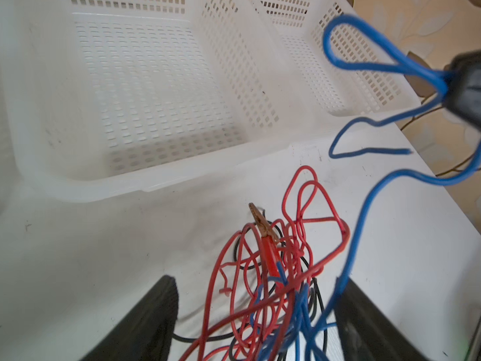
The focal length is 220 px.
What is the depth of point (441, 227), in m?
0.431
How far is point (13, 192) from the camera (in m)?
0.210
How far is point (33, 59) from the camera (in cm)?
17.7
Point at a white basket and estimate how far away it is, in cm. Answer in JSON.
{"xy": [152, 85], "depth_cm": 31.7}
